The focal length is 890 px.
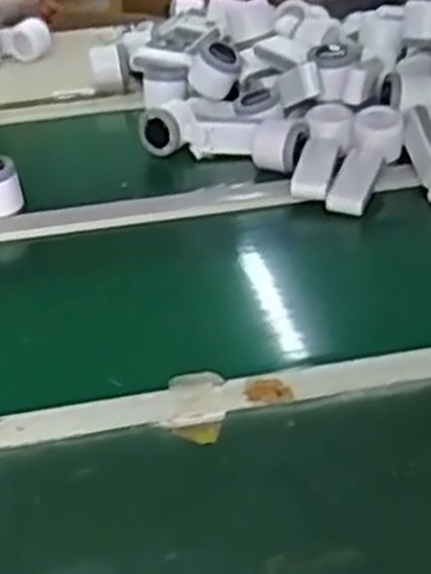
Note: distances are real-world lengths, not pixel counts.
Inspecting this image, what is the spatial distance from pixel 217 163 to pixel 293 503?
2.000 feet

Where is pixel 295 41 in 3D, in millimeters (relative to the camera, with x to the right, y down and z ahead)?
(102, -313, 1175)

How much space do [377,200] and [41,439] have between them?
0.53 m

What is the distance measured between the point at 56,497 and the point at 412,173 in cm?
59.2

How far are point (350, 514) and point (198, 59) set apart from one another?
30.42 inches

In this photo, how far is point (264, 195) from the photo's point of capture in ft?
3.27

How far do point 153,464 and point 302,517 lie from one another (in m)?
0.12

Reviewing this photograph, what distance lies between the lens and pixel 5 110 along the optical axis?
4.259ft

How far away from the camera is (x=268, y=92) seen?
1162mm

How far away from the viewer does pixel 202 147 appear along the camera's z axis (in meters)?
1.12

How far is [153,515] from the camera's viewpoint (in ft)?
1.98

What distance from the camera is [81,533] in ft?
1.94

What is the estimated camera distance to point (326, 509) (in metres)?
0.59

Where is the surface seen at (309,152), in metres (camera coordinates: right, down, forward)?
(0.108, -0.152, 1.036)

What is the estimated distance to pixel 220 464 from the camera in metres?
0.64

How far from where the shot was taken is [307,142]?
106.4cm

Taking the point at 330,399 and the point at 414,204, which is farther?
the point at 414,204

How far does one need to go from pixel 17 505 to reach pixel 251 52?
0.77m

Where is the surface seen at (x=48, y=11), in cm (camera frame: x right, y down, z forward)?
(-30.2, -49.5, 165.5)
